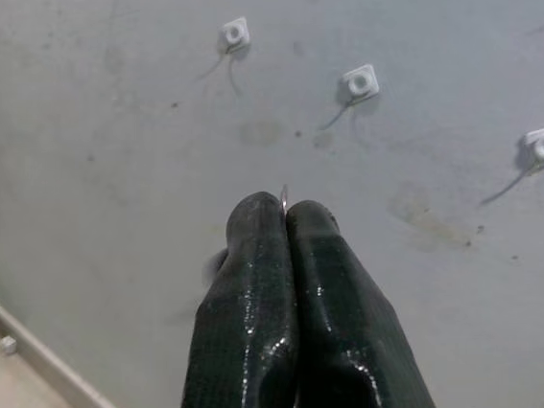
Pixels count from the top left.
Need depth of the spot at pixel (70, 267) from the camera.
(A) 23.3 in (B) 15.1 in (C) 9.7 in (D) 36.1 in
D
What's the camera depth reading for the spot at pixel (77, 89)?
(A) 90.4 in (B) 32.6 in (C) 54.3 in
B
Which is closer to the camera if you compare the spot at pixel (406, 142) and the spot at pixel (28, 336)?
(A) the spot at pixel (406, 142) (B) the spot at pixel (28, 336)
A
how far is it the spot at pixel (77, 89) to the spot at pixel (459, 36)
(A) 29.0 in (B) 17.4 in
A
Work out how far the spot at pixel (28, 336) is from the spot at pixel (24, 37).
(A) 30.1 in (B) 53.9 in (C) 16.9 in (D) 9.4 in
A
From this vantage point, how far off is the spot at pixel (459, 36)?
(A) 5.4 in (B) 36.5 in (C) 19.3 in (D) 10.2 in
C
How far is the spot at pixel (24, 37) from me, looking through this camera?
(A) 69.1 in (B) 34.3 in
B
